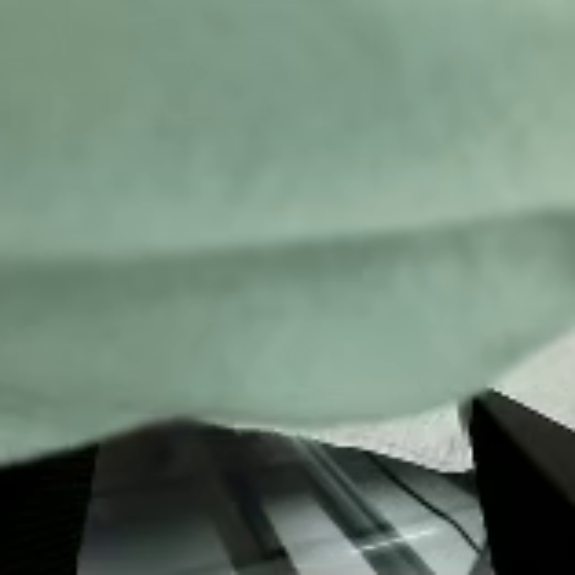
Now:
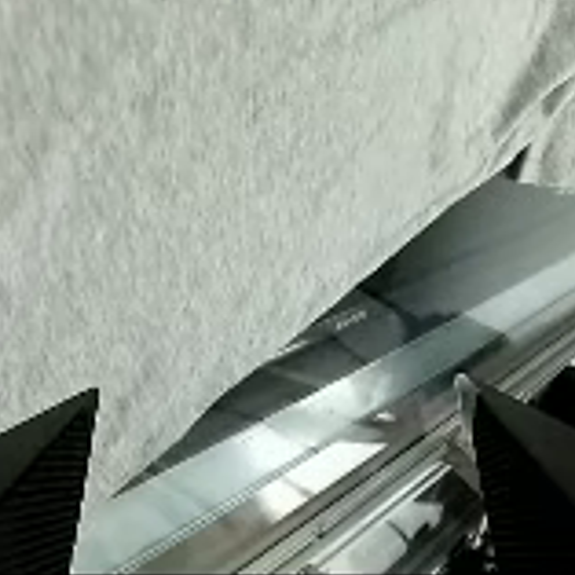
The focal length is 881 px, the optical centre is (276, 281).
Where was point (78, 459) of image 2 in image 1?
on the gripper
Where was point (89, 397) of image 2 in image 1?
on the gripper
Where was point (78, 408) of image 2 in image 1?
on the gripper
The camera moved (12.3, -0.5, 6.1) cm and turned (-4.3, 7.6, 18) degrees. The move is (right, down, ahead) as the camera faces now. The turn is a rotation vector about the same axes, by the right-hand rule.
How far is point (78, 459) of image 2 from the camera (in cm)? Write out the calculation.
Match in image 1: it moves with the camera, so can't triangulate
Depth by eye ≈ 11.1 cm
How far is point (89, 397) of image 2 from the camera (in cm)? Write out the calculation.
Match in image 1: it moves with the camera, so can't triangulate
Depth by eye ≈ 11.6 cm
